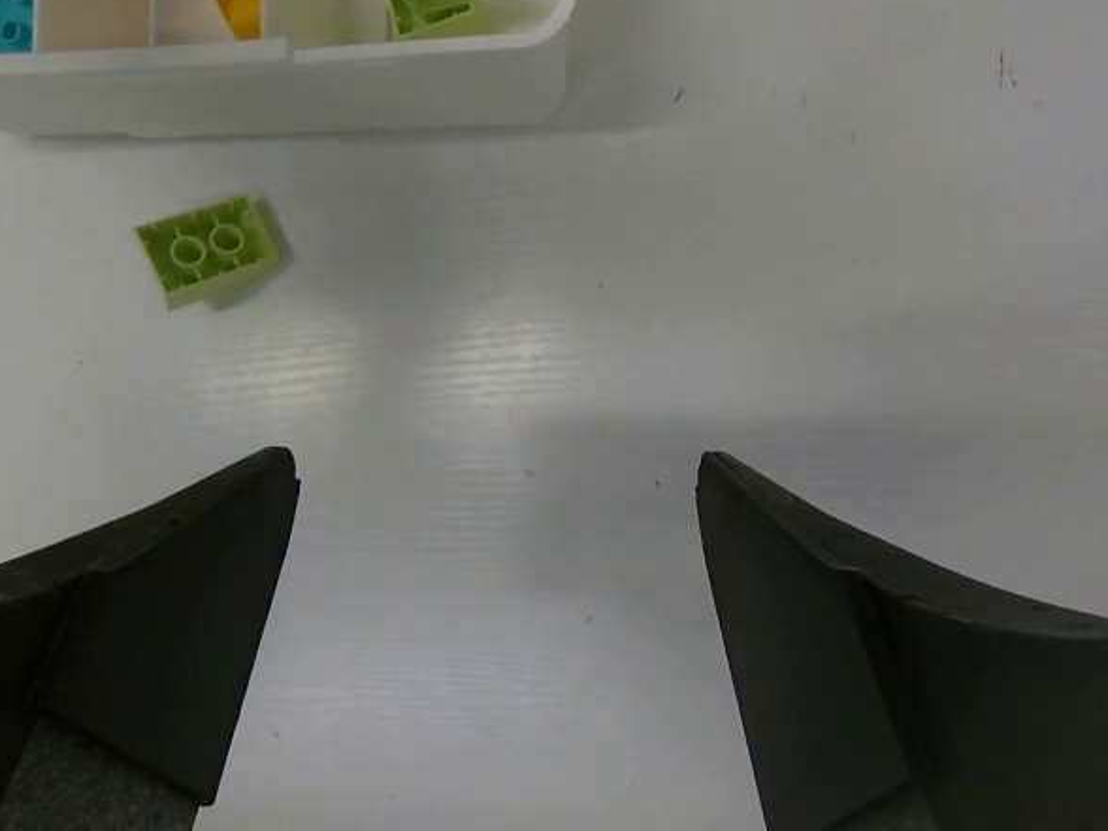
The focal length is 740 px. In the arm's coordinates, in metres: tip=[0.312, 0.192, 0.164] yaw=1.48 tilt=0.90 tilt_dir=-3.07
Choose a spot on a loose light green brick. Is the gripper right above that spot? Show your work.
Loose light green brick: pixel (208, 247)
Spot straight below the gripper: (585, 426)
Offset right in the picture: about -0.155 m
Offset up in the picture: about 0.073 m
Picture right, in the arm's axes = (cos(yaw), sin(yaw)) = (cos(1.48), sin(1.48)) = (0.091, 0.996)
Picture up, in the arm's axes = (-sin(yaw), cos(yaw)) = (-0.996, 0.091)
Move = offset right * picture right + offset up * picture up = -0.155 * (0.091, 0.996) + 0.073 * (-0.996, 0.091) = (-0.087, -0.148) m
Target = tip + move = (0.312, 0.192) + (-0.087, -0.148) = (0.225, 0.044) m
Distance to move = sqrt((-0.087)^2 + (-0.148)^2) = 0.172 m
Lined up (within 0.02 m)? 0.172 >= 0.02, so no
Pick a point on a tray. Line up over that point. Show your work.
Tray: pixel (244, 85)
Spot straight below the gripper: (585, 426)
Offset right in the picture: about -0.103 m
Offset up in the picture: about 0.114 m
Picture right, in the arm's axes = (cos(yaw), sin(yaw)) = (cos(1.48), sin(1.48)) = (0.091, 0.996)
Picture up, in the arm's axes = (-sin(yaw), cos(yaw)) = (-0.996, 0.091)
Move = offset right * picture right + offset up * picture up = -0.103 * (0.091, 0.996) + 0.114 * (-0.996, 0.091) = (-0.123, -0.092) m
Target = tip + move = (0.312, 0.192) + (-0.123, -0.092) = (0.189, 0.100) m
Distance to move = sqrt((-0.123)^2 + (-0.092)^2) = 0.154 m
Lined up to begin with (within 0.02 m)? 0.154 >= 0.02, so no
